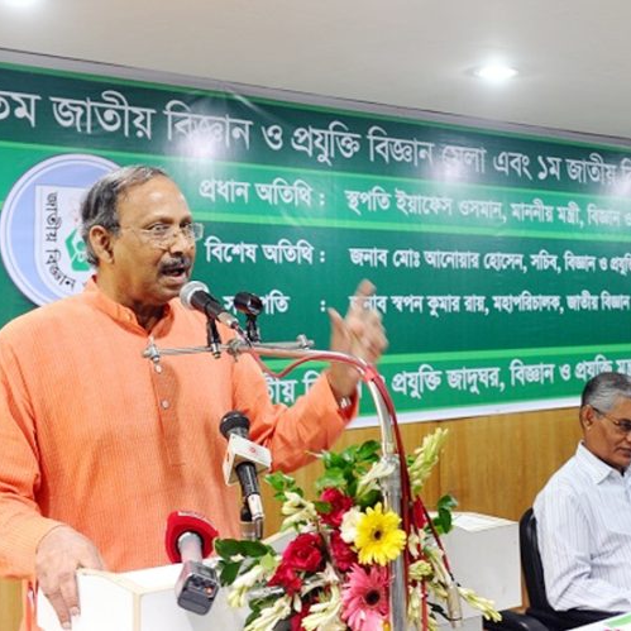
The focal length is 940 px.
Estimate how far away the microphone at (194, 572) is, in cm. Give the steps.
Edge pixels: (190, 513), (194, 614)
Real span across the view ≈ 14.1 cm
Span in the image = √((194 - 190)² + (614 - 513)²) = 101 px
Distance = focal length × real span / span in the image = 940 × 14.1 / 101 = 131.2 cm
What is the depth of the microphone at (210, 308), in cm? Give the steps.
Edge pixels: (178, 294), (240, 329)
Real span across the view ≈ 10.4 cm
Span in the image = √((240 - 178)² + (329 - 294)²) = 71 px
Distance = focal length × real span / span in the image = 940 × 10.4 / 71 = 137.7 cm
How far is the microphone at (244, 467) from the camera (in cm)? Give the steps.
Edge pixels: (241, 411), (256, 540)
Real span across the view ≈ 18.2 cm
Span in the image = √((256 - 241)² + (540 - 411)²) = 130 px
Distance = focal length × real span / span in the image = 940 × 18.2 / 130 = 131.6 cm
